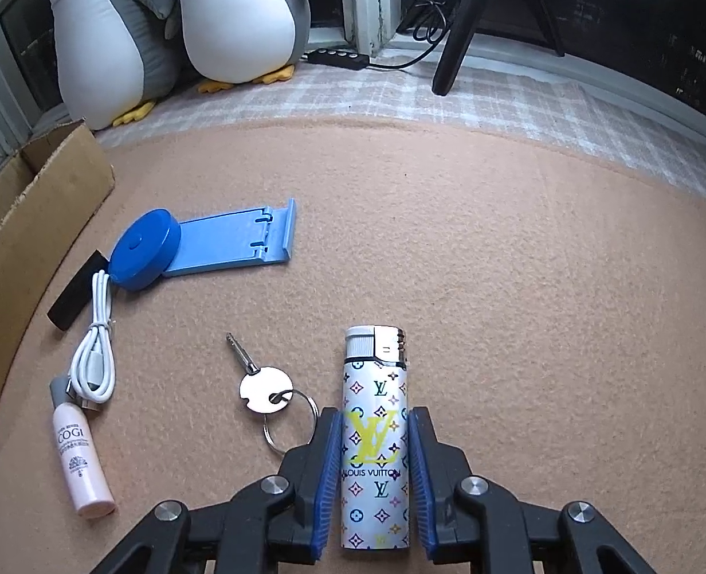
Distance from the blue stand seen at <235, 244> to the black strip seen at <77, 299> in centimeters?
About 10.8 cm
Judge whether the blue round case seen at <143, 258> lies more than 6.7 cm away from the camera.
Yes
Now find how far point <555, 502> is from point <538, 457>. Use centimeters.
About 2.0 cm
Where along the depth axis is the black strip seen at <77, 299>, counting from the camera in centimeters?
About 16.5 cm
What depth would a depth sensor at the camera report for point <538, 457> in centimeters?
About 11.0 cm
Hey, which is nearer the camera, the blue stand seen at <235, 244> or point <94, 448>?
Point <94, 448>
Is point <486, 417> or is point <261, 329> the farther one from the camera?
Point <261, 329>
